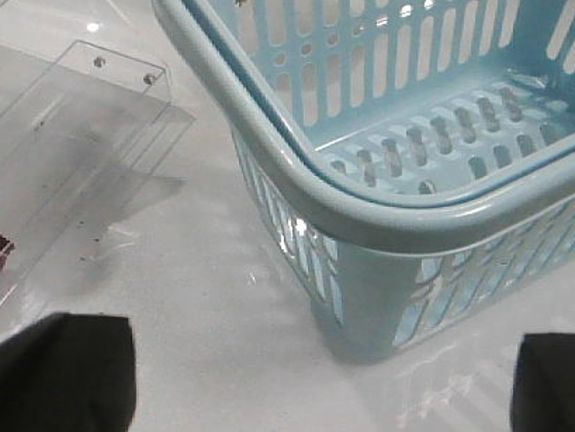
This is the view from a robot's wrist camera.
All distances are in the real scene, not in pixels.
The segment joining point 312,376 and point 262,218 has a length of 0.119 m.
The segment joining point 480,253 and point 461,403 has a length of 0.103 m.
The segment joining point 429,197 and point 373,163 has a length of 0.242 m.
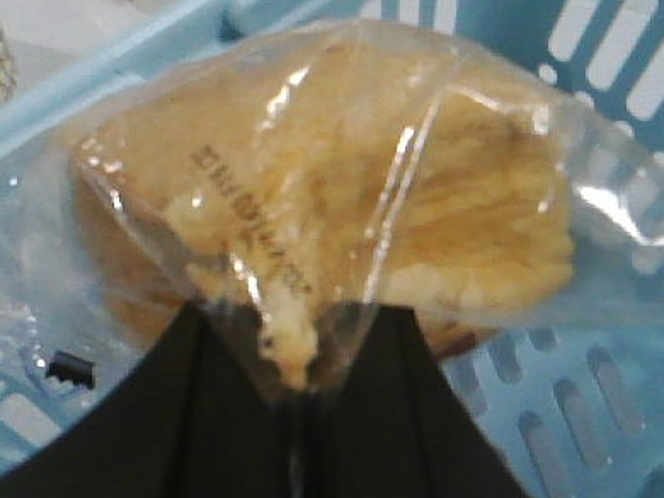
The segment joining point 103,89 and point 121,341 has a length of 0.106 m.
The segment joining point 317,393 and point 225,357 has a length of 0.015 m.
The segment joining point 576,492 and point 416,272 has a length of 0.254 m.
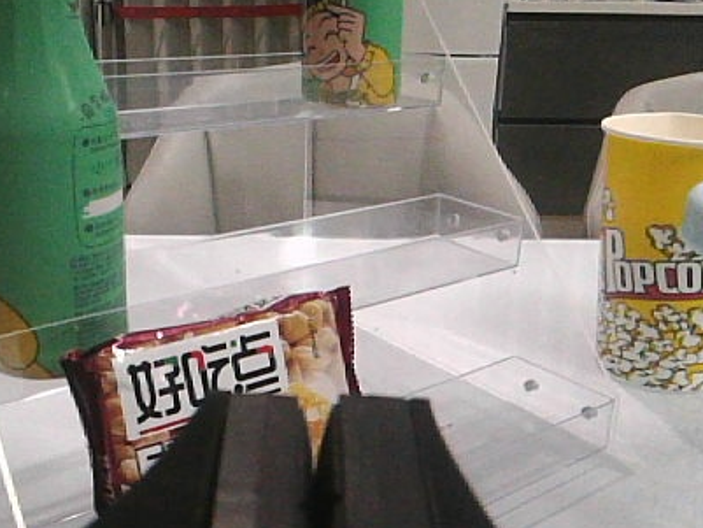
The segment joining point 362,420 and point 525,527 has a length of 0.379 m.
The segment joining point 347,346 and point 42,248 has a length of 0.149 m.
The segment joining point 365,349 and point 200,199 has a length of 0.406 m.
